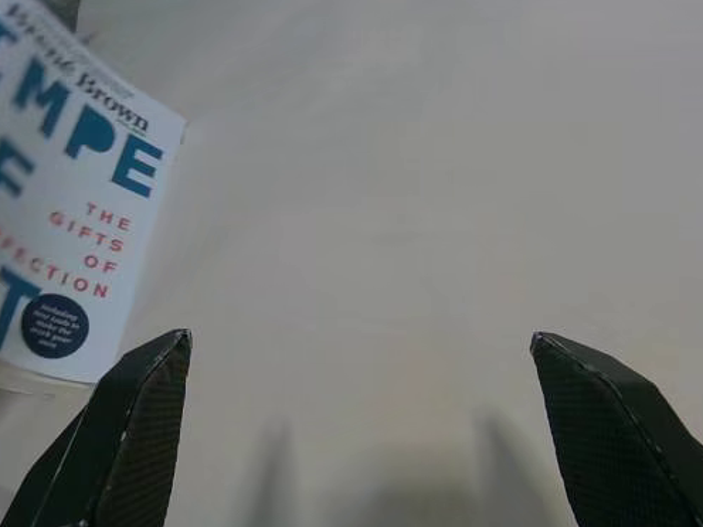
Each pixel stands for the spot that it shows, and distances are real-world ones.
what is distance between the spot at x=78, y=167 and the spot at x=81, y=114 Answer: 3.4 cm
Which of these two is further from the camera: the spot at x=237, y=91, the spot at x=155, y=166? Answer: That's the spot at x=237, y=91.
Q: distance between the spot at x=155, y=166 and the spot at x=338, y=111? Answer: Roughly 12.1 cm.
